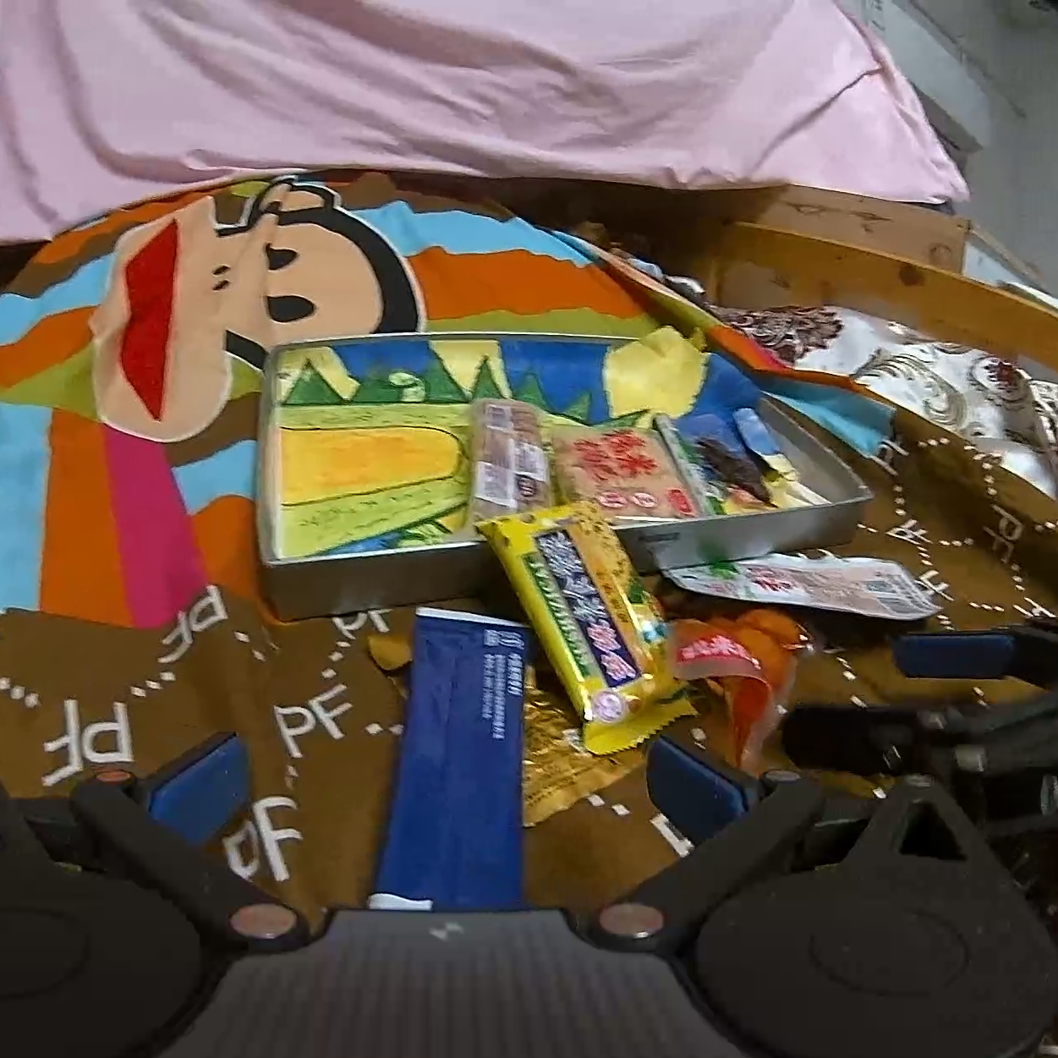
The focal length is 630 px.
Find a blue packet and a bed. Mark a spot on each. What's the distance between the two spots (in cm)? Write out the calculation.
Blue packet: pixel (459, 760), depth ≈ 18.0 cm
Bed: pixel (19, 694), depth ≈ 17.2 cm
Difference in the image plane ≈ 14.8 cm
Depth difference = 18.0 - 17.2 = 0.8 cm
Straight-line distance = √(difference in the image plane² + depth difference²) = √(14.8² + 0.8²) = 14.8 cm
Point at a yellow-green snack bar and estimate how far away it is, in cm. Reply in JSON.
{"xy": [592, 618], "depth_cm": 23.7}
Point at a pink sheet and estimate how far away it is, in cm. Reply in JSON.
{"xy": [360, 85], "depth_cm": 54.3}
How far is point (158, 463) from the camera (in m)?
0.34
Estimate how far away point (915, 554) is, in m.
0.31
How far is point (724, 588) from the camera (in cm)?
26.6
